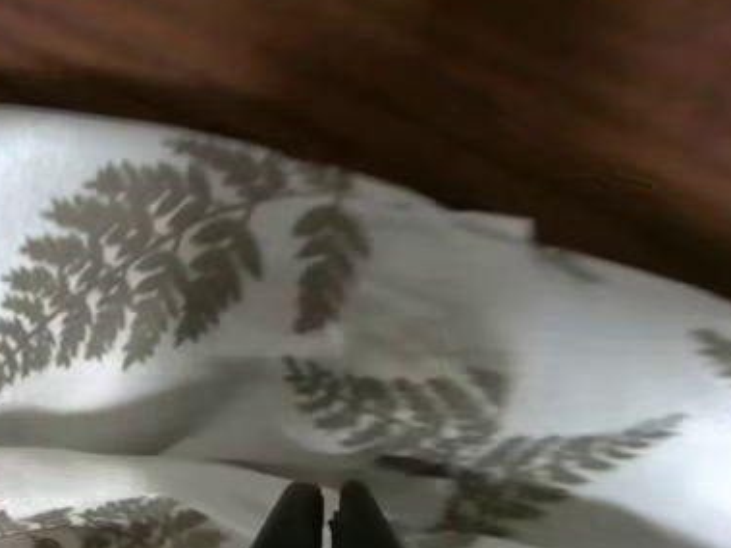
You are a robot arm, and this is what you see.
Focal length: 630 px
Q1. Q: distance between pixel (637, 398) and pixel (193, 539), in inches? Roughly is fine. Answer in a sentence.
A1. Measured in 3D, the distance from pixel (637, 398) to pixel (193, 539) is 4 in.

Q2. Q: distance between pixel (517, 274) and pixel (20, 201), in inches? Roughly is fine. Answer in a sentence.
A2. Measured in 3D, the distance from pixel (517, 274) to pixel (20, 201) is 4 in.

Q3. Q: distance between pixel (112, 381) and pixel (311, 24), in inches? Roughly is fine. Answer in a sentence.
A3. Measured in 3D, the distance from pixel (112, 381) to pixel (311, 24) is 4 in.

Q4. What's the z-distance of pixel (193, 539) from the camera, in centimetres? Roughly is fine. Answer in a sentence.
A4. The estimated depth of pixel (193, 539) from the camera is 14 cm.

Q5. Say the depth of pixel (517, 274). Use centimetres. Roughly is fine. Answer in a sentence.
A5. From the viewpoint of this photo, pixel (517, 274) is 15 cm away.

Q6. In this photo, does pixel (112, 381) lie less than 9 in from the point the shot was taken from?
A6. yep

